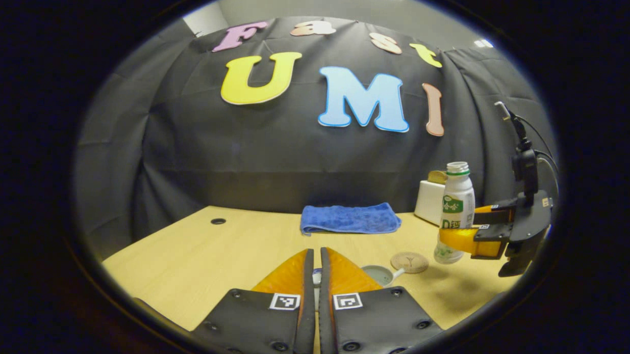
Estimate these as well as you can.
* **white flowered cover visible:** NO.
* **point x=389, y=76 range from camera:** 58.8 cm.
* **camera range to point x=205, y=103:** 52.8 cm.
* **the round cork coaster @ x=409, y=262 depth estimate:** 29.3 cm.
